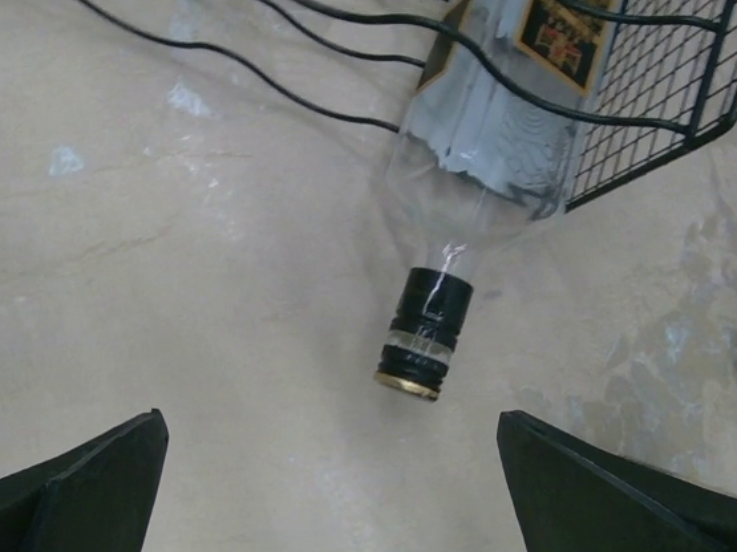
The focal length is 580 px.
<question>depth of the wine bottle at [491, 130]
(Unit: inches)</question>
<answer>The camera is 9.2 inches from the wine bottle at [491, 130].</answer>
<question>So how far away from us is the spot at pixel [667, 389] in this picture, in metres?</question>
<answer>About 0.326 metres from the camera.</answer>
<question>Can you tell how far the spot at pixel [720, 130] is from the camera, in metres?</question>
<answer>Estimated at 0.181 metres.</answer>
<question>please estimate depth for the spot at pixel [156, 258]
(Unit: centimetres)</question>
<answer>About 29.0 centimetres.</answer>
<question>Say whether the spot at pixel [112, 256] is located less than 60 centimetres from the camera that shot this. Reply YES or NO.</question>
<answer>YES</answer>
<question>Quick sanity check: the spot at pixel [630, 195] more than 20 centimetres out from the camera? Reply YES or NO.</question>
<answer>YES</answer>
